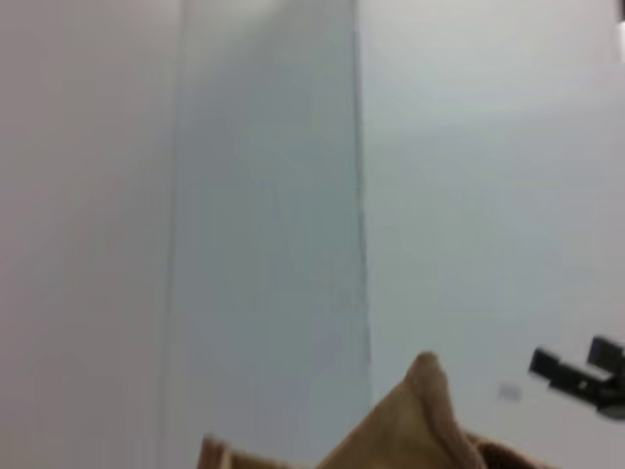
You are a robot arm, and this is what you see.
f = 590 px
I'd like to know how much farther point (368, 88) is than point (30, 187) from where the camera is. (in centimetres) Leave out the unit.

56

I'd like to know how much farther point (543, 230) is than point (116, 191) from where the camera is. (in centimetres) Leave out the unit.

30

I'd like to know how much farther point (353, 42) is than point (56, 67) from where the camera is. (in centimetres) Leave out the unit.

54

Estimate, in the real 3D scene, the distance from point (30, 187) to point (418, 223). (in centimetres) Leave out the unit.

63

